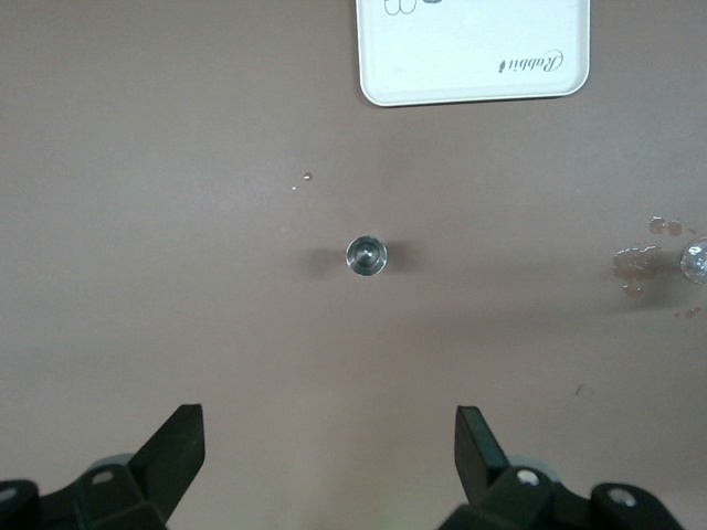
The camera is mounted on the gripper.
distance camera the tray near (x=475, y=53)
Give it in inches. Leave out the unit.
22.7
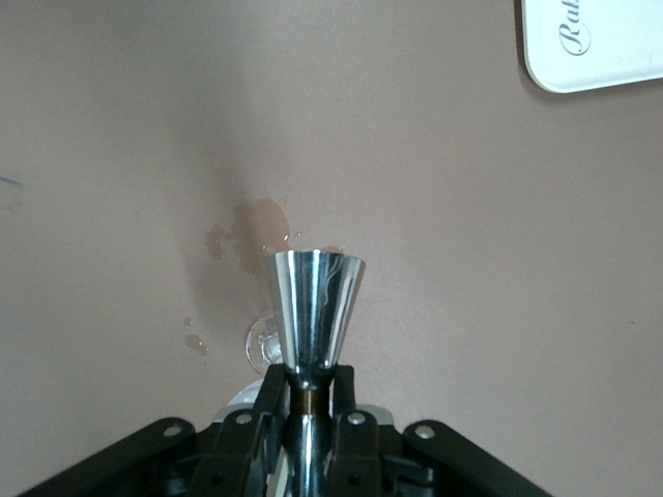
distance camera the jigger near (x=315, y=295)
Give it in inches. Leave out the unit.
5.4
